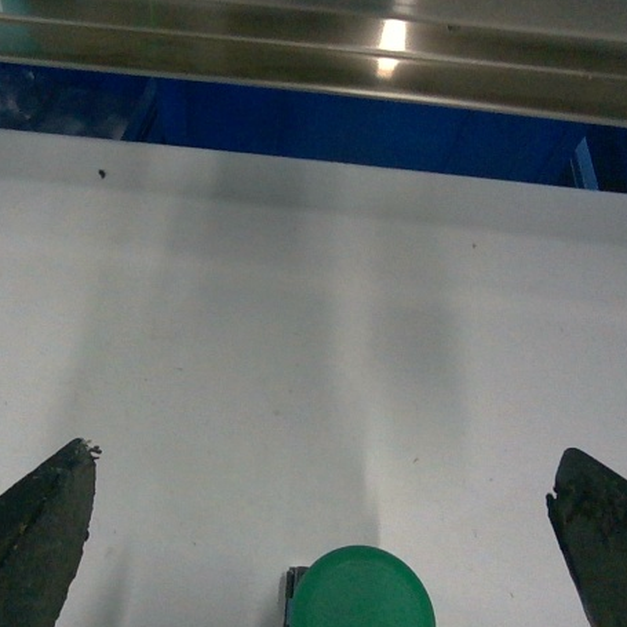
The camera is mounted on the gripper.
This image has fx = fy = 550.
Prompt: Need to align with the green button at pixel <364, 600>: what's my horizontal and vertical correction (metres)? Reply in plain English.
Response: That's 0.014 meters to the right and 0.058 meters down.

Prompt: Report the distance the green button at pixel <364, 600> lies ahead of the fingertips along the gripper's heading. (Unit: metres) Reply in plain English.
Response: 0.011 meters forward.

